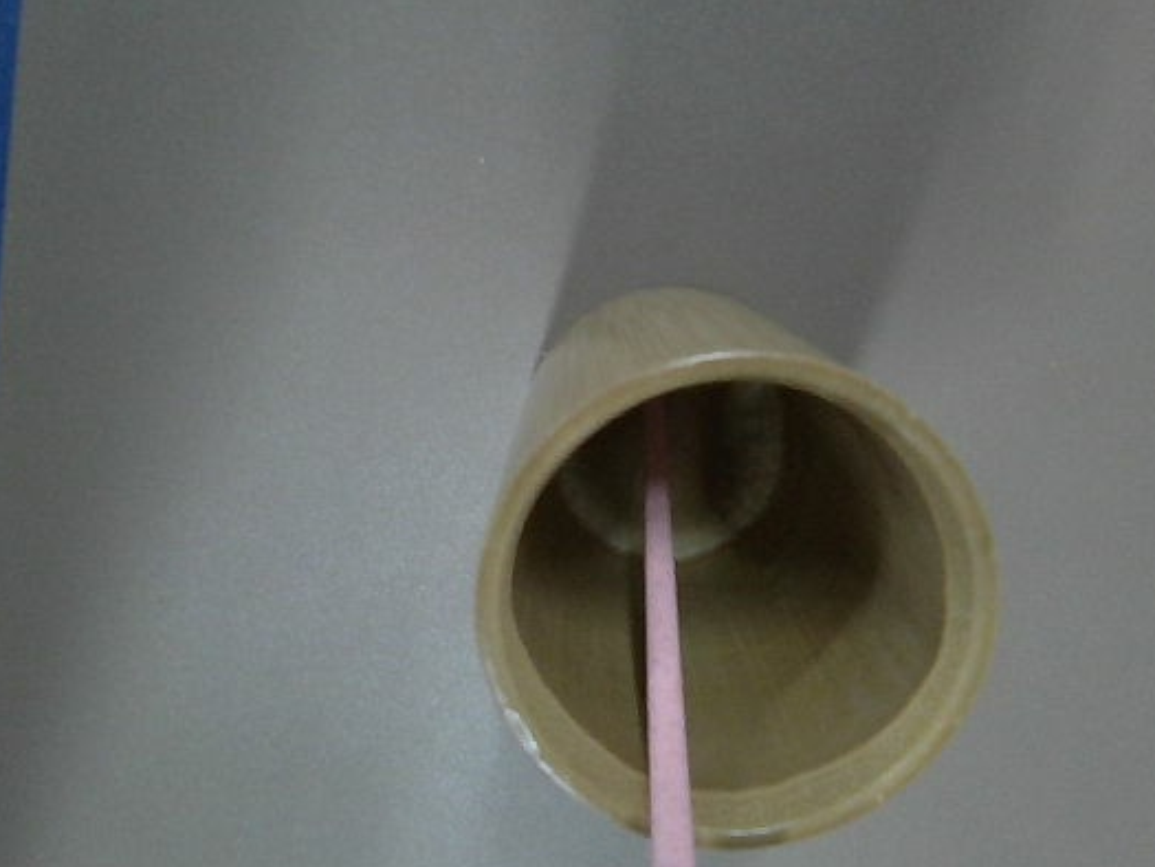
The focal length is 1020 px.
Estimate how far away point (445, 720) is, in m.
0.30
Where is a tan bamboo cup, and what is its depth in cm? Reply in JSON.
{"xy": [832, 535], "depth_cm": 22.6}
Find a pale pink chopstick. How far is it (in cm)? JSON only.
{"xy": [669, 786], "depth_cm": 15.2}
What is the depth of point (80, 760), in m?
0.30
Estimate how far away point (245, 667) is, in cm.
29.5
